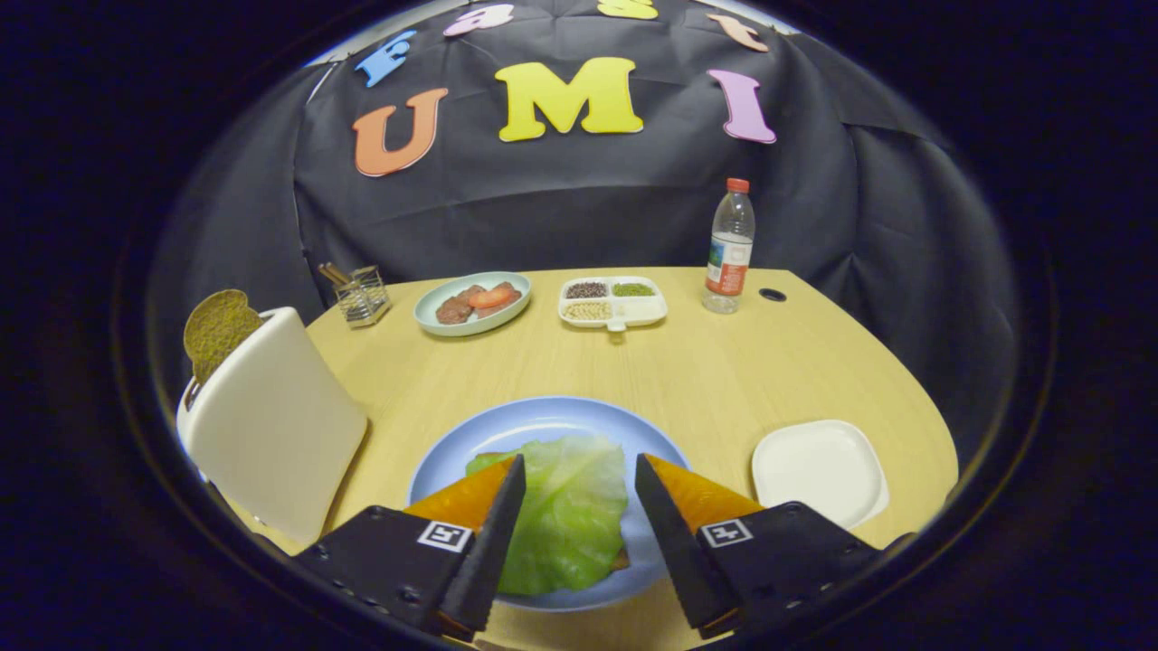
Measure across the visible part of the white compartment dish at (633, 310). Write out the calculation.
Physical span ≈ 16.9 cm
Opposite edges: (558, 303), (666, 303)
Apparent span = 666 - 558 = 108 px
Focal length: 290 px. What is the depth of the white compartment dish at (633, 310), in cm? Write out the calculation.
Distance from the camera = focal length * physical span / apparent span = 290 * 16.9 / 108 = 45.4 cm
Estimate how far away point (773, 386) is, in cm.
27.8
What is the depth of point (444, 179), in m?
0.578
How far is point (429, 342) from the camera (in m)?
0.390
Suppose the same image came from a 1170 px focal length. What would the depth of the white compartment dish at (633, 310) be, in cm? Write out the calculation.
Distance from the camera = focal length * physical span / apparent span = 1170 * 16.9 / 108 = 183.1 cm
